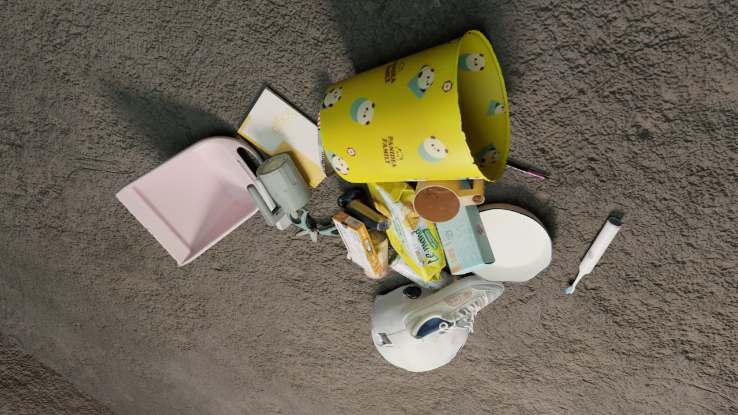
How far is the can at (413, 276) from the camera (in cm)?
120.8
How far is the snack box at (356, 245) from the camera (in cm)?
112.5
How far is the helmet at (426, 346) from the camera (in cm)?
129.3
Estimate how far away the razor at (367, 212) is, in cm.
108.9
